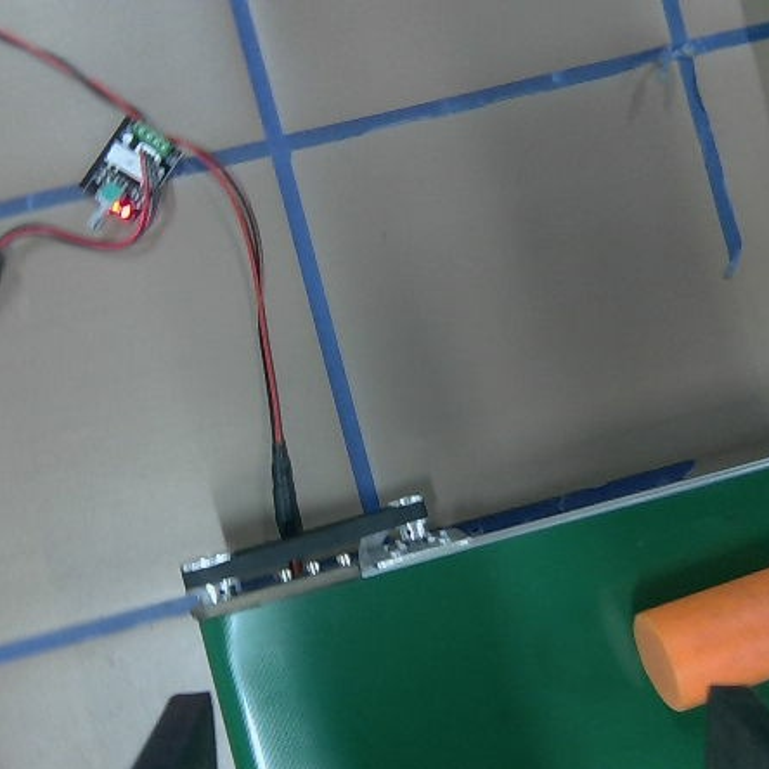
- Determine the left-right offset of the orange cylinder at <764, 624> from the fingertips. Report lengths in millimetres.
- 155 mm to the right.
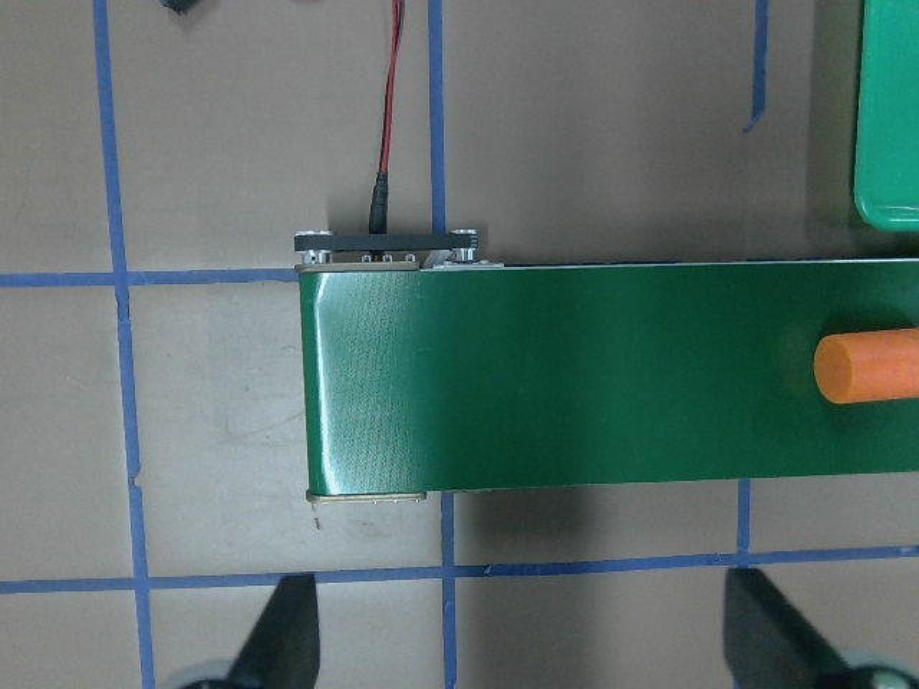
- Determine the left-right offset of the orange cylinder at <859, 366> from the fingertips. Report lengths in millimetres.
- 237 mm to the right.
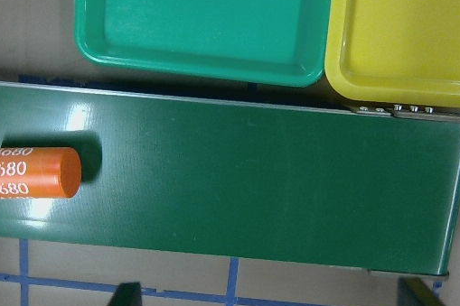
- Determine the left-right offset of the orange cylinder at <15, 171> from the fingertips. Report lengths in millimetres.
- 205 mm to the left.
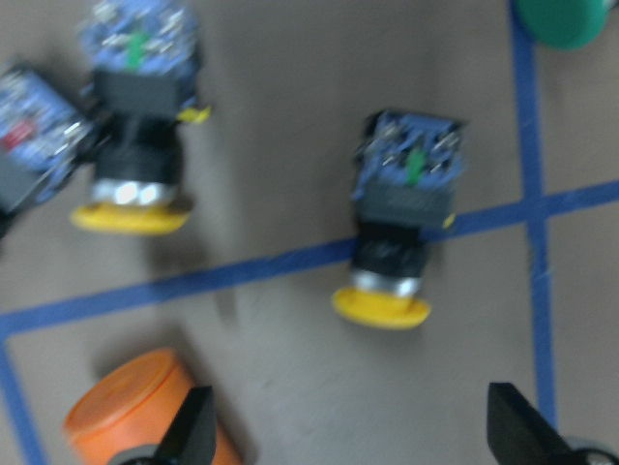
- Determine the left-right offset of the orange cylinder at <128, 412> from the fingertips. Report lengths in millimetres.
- 80 mm to the left.
